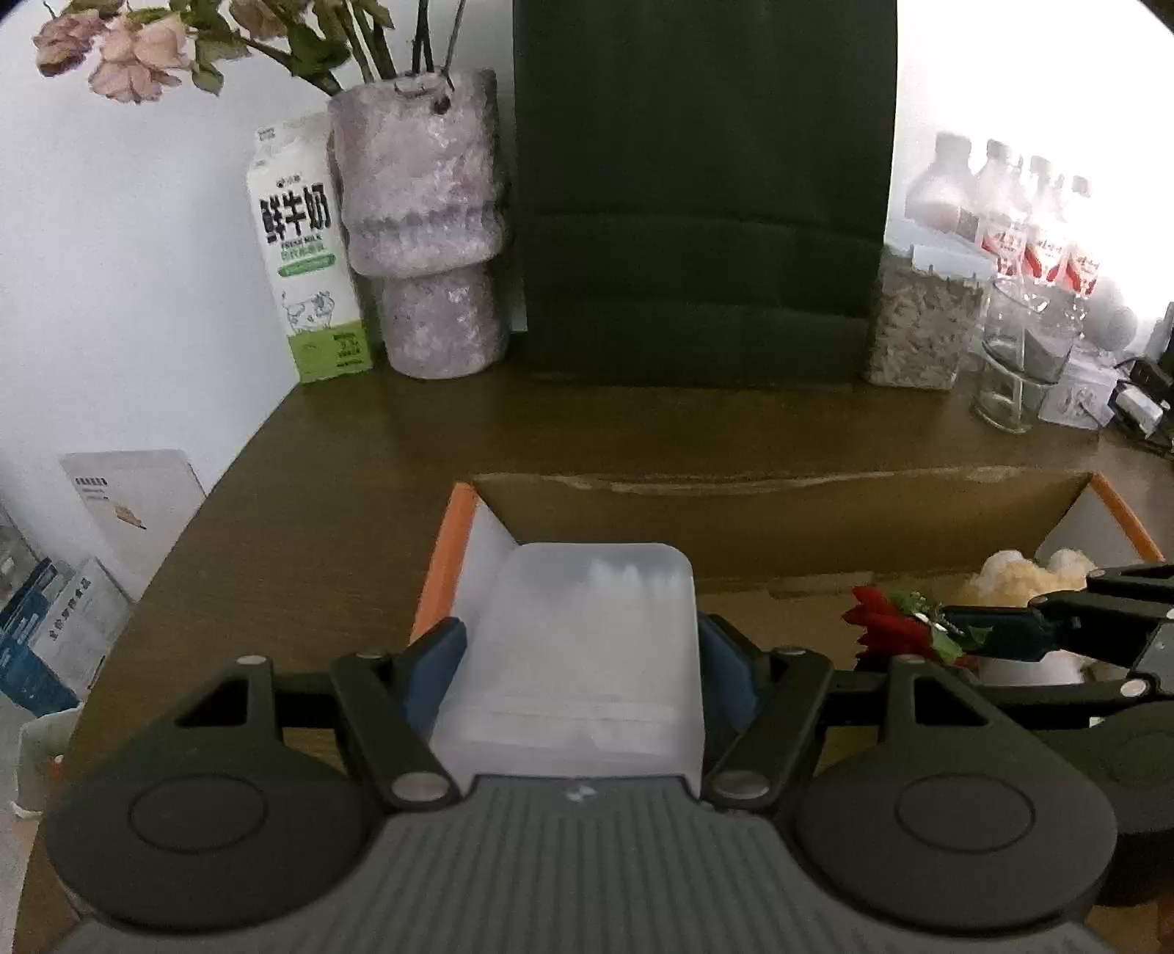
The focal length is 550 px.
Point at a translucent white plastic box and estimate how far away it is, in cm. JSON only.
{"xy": [580, 661], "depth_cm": 12.2}
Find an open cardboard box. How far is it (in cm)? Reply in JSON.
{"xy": [771, 507], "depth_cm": 22.0}
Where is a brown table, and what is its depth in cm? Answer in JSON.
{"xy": [412, 441], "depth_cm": 36.9}
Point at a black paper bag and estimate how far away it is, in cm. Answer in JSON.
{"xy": [698, 191], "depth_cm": 31.8}
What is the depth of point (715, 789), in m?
0.058
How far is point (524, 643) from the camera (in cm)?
12.8
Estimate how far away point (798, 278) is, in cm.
34.5
